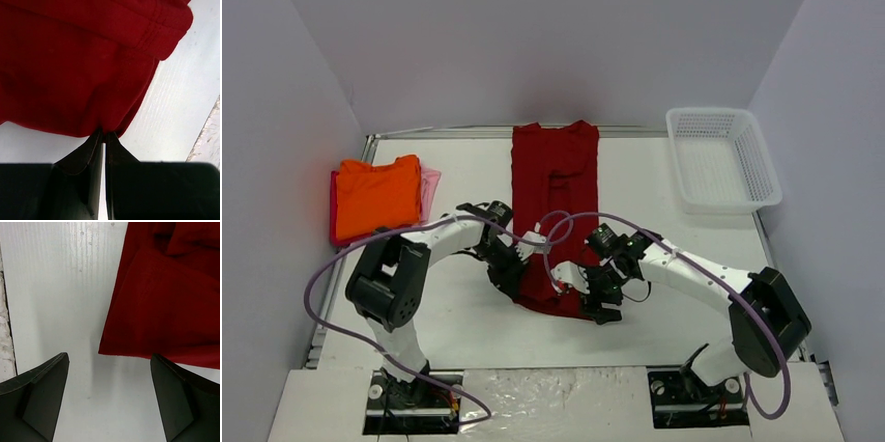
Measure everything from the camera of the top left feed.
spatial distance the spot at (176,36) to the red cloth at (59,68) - 90 mm
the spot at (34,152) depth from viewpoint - 145 mm
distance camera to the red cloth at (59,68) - 125 mm
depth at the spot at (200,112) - 226 mm
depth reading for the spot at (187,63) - 183 mm
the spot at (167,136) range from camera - 214 mm
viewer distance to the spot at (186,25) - 133 mm
